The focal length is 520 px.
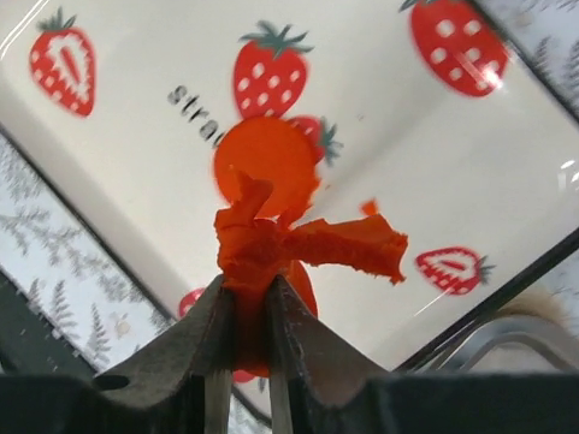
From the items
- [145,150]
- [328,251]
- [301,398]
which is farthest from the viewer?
[145,150]

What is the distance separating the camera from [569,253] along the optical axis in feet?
1.035

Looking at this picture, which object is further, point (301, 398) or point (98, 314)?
point (98, 314)

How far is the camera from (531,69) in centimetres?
31.4

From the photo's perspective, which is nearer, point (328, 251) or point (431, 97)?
point (328, 251)

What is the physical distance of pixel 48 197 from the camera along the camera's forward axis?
35.5 cm

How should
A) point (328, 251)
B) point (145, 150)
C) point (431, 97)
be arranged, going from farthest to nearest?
point (145, 150) > point (431, 97) > point (328, 251)

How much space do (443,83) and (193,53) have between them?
0.512 ft

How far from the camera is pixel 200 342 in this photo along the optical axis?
9.2 cm

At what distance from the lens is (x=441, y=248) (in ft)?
1.074

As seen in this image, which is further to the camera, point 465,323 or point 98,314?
point 98,314

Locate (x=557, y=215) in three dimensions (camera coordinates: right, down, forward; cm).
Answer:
(15.7, -0.1, 31.5)

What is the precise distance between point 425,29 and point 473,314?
6.86 inches

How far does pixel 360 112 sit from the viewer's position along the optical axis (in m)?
0.325

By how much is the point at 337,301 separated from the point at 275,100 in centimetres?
13.4

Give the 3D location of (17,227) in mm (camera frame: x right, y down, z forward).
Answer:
(-195, 8, 360)

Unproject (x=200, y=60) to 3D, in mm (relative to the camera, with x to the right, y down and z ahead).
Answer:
(-57, -100, 331)

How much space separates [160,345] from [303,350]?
0.025 meters

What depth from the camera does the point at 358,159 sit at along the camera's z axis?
32.7 centimetres

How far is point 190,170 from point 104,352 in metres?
0.147

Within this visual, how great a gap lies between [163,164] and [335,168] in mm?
113

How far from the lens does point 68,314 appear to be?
363 millimetres

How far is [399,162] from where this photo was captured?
32.5cm
